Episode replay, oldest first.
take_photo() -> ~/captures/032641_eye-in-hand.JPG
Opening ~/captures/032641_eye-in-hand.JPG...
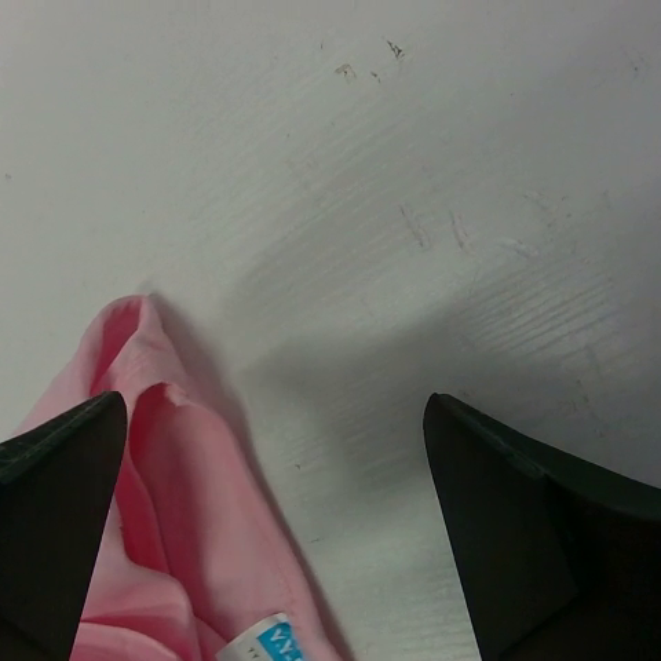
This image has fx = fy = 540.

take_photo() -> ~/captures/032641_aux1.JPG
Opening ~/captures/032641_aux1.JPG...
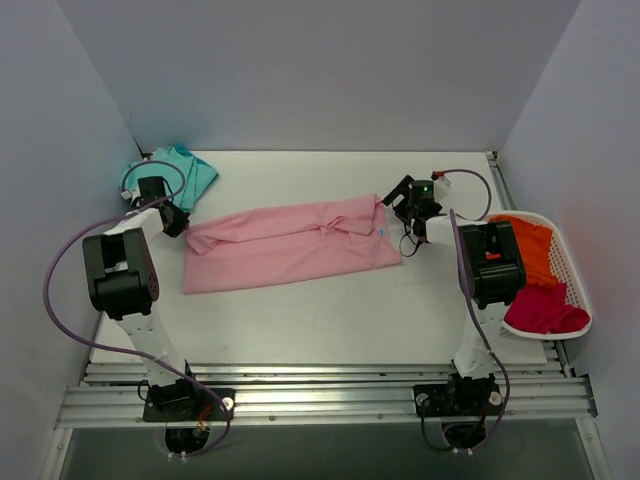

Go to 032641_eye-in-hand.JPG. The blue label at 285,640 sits 8.1 centimeters from the gripper's fingertips.
